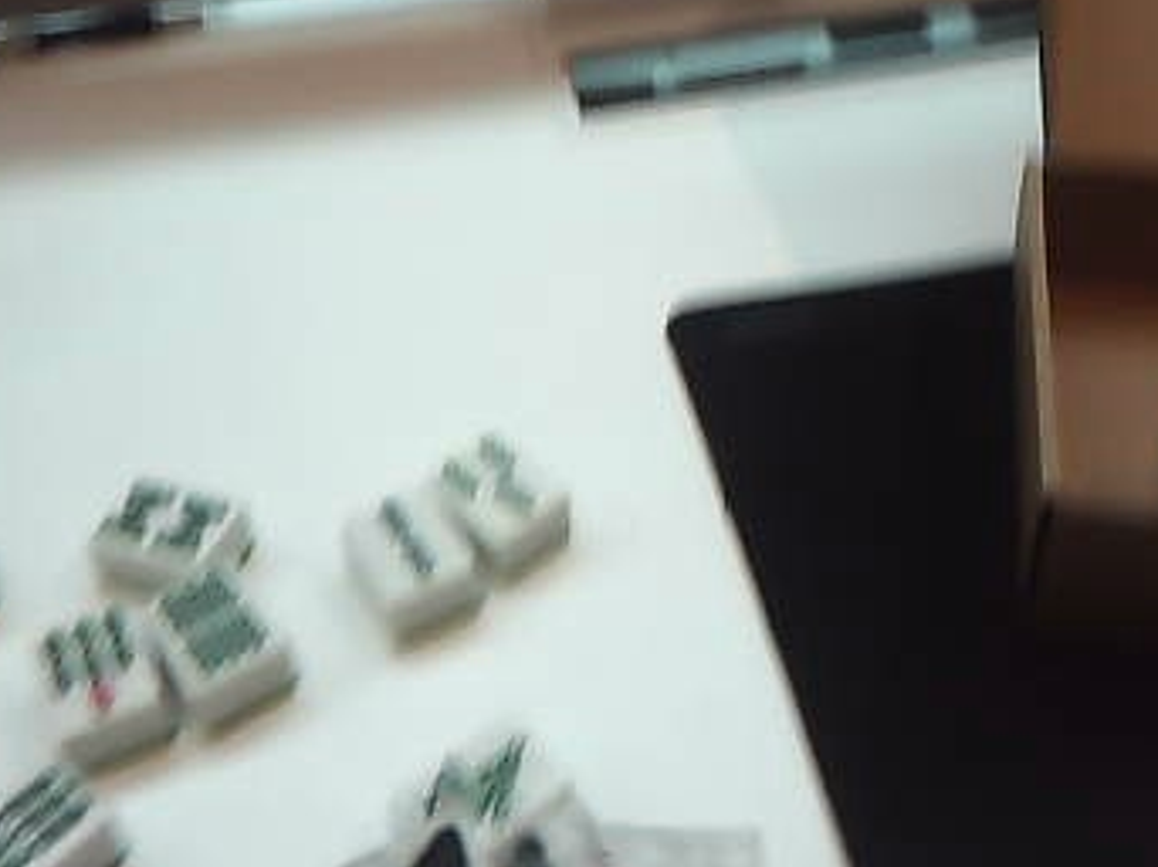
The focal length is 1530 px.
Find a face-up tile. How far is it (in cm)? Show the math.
Location: (221, 638)
Edge pixels: (197, 578), (247, 711)
Size in the image = √((247 − 197)² + (711 − 578)²) = 142 px
Actual size ≈ 4.7 cm
Depth = focal length × actual size ÷ size in the image = 1530 × 4.7 ÷ 142 = 50.6 cm
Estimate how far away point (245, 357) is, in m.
0.624
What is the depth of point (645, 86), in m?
0.778
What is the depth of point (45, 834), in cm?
42.7
